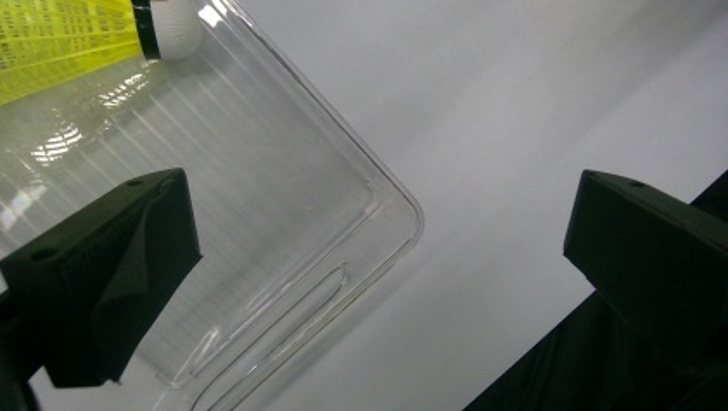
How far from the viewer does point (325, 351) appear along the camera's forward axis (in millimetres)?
204

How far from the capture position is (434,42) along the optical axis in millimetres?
186

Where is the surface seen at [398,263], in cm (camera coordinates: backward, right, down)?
(-20.2, 1.9, 3.1)

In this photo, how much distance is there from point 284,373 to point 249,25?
17.9 centimetres

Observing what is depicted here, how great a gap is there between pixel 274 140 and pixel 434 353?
0.478ft

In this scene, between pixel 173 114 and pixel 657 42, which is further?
pixel 657 42

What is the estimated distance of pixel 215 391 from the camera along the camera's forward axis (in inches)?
7.86

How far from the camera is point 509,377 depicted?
0.220 m

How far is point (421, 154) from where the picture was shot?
194 millimetres

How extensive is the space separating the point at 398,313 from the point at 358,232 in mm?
51

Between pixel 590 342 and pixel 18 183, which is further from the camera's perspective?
pixel 590 342

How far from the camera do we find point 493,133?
0.647ft

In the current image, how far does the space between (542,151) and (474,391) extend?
0.469ft

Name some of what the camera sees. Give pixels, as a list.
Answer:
- clear plastic tray [379,201]

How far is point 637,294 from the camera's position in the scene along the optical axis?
0.073m

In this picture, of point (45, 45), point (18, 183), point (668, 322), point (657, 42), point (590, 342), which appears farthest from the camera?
point (590, 342)

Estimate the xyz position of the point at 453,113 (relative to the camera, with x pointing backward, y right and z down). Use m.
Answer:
(-0.193, 0.046, -0.048)

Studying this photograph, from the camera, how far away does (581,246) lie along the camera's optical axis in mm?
86
